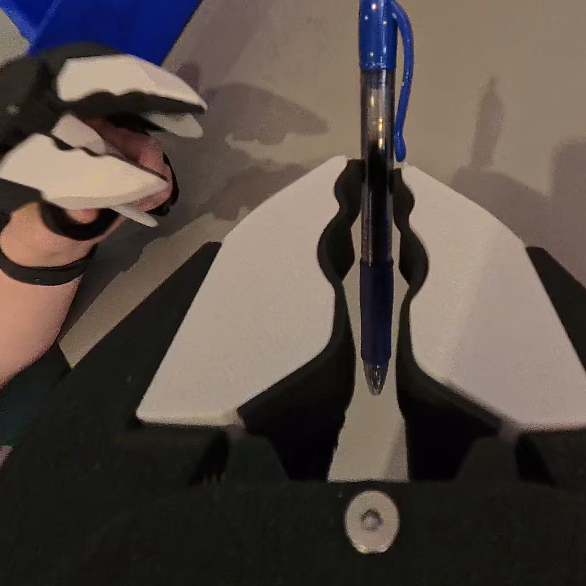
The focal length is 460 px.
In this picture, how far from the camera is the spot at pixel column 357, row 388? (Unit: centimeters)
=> 30.8
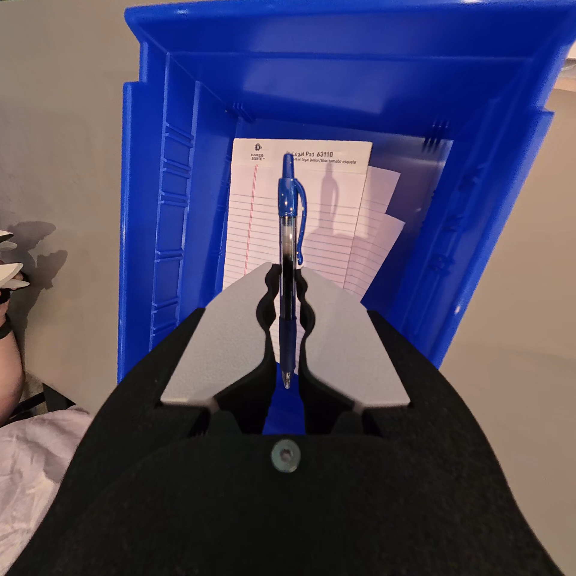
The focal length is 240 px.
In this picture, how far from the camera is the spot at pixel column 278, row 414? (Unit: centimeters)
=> 24.1
